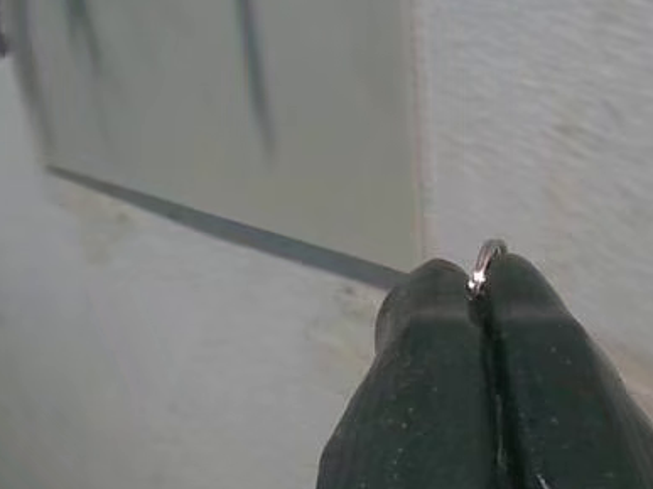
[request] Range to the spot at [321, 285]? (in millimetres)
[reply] 250 millimetres
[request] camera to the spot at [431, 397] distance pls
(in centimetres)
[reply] 6.5 centimetres
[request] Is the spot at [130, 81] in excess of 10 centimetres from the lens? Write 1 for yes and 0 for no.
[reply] 1
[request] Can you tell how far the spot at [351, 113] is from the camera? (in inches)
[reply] 8.2 inches
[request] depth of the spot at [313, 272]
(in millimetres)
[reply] 251 millimetres
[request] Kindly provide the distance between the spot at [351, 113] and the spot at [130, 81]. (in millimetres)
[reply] 138 millimetres
